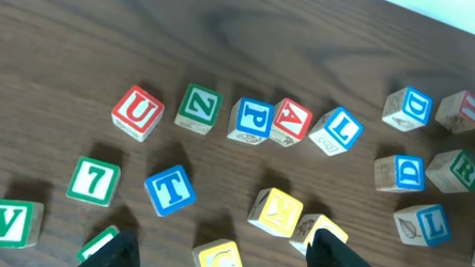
<question>If the green-lettered block at (11, 217) stays put and the yellow-faced cube at (215, 255) is nudged sideways toward it, is the yellow-faced cube at (215, 255) nudged right or left?</question>
<answer>Left.</answer>
<question>Which half of the picture would contain the green-lettered block at (11, 217), right or left, after a flip that keeps the left and right edges where they are?</question>
<answer>Left.</answer>
